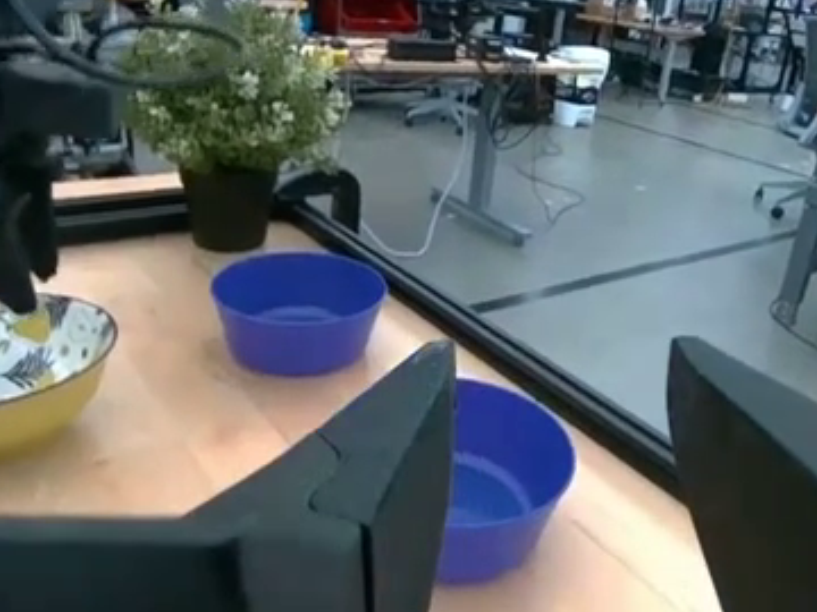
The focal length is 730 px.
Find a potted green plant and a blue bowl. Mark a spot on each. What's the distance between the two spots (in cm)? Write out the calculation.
Potted green plant: at (237, 125), depth ≈ 57.8 cm
Blue bowl: at (296, 298), depth ≈ 56.1 cm
Gap across the image ≈ 14.6 cm
Depth gap = 57.8 - 56.1 = 1.7 cm
Distance = sqrt(gap across the image^2 + depth gap^2) = sqrt(14.6^2 + 1.7^2) = 14.7 cm
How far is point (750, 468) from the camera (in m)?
0.077
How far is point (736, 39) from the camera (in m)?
5.531
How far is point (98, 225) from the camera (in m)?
0.655
